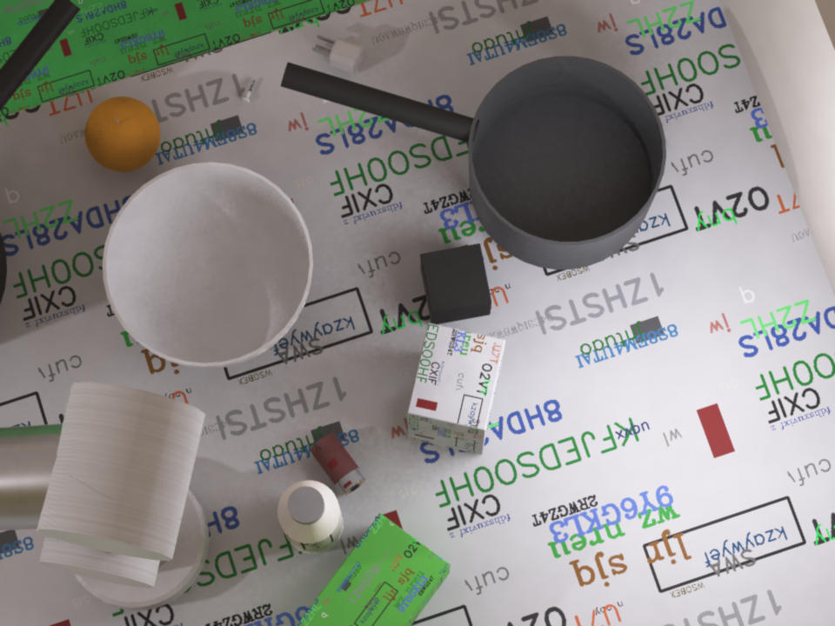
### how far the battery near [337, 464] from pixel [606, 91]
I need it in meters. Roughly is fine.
0.4

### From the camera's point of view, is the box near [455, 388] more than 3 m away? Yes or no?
No

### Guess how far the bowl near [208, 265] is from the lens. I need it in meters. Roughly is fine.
2.0

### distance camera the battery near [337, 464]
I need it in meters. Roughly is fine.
1.9

